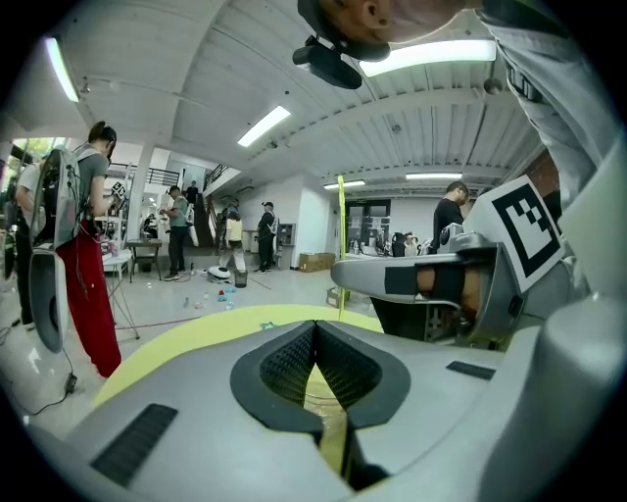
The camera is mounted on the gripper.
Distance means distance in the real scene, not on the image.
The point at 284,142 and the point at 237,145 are 122 cm apart.
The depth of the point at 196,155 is 266 cm.
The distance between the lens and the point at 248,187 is 511 cm.
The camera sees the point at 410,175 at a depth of 275 cm.
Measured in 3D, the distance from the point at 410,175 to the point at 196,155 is 505 cm.
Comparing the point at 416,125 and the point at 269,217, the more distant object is the point at 269,217.
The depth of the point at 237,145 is 284 cm.
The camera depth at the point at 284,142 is 267 cm.
